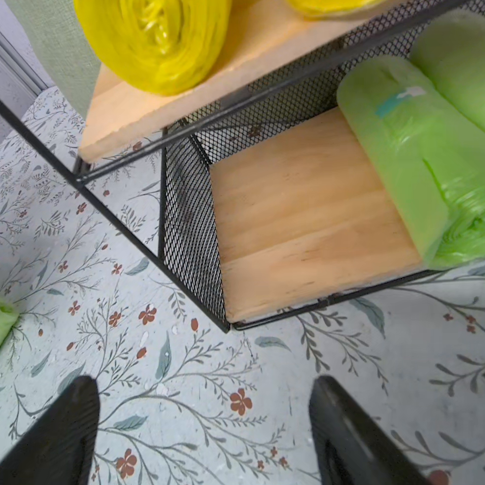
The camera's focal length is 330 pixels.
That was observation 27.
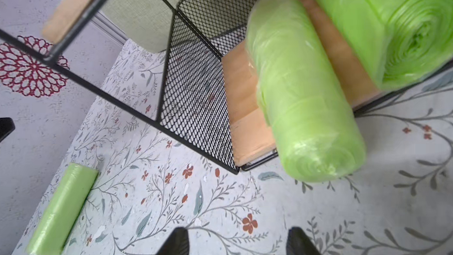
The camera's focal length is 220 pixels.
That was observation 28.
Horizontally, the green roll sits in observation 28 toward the right.
